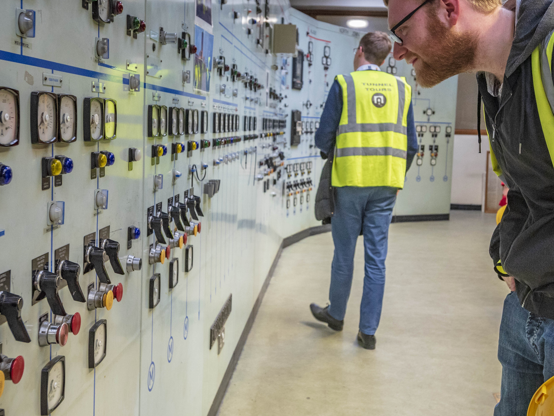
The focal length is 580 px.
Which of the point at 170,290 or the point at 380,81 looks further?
the point at 380,81

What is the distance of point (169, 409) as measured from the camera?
2054mm

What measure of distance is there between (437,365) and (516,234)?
7.03 ft

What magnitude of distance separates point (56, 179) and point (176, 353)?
1154mm

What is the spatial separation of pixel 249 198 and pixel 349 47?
508 cm

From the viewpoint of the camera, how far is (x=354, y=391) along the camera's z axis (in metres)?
3.09

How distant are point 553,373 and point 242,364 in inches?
91.8

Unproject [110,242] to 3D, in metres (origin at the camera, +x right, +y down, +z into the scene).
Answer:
(-0.40, 0.08, 1.41)

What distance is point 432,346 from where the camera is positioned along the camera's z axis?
3.73 metres

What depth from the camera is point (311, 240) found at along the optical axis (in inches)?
290

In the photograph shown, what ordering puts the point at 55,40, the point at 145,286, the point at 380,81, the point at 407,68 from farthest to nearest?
1. the point at 407,68
2. the point at 380,81
3. the point at 145,286
4. the point at 55,40

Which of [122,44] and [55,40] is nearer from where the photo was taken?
[55,40]

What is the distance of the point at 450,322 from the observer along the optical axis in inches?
165

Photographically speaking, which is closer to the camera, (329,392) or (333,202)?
(329,392)

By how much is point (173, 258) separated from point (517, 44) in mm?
1300

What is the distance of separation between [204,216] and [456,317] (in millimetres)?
2553

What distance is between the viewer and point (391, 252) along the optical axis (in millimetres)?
6639

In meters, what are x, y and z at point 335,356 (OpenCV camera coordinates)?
(0.36, 0.89, 3.55)

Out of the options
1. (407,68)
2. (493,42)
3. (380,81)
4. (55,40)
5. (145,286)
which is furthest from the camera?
(407,68)

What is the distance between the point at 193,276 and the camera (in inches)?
93.8

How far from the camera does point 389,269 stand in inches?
228

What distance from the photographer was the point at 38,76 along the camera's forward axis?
1.07 metres

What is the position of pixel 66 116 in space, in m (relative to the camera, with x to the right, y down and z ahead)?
(-0.41, -0.18, 1.16)
